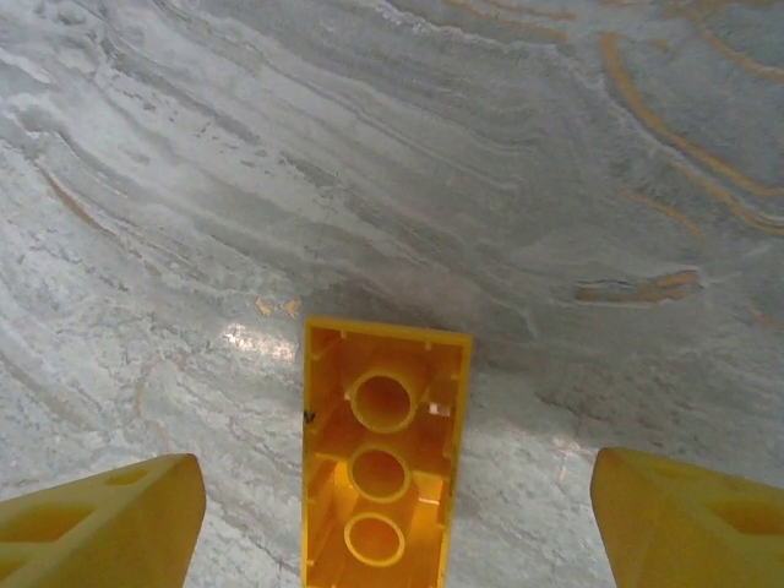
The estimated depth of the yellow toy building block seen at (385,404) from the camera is 10 cm.
